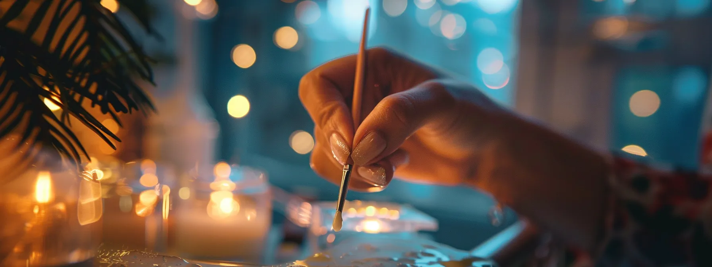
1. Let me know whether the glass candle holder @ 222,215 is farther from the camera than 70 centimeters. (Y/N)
N
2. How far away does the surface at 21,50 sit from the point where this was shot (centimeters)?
Approximately 25 centimeters
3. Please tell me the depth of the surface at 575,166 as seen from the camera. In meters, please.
Approximately 0.51 meters
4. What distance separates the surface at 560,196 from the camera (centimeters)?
Approximately 52 centimeters
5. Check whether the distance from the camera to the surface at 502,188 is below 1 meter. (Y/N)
Y
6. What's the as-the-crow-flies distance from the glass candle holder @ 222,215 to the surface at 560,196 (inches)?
Approximately 12 inches
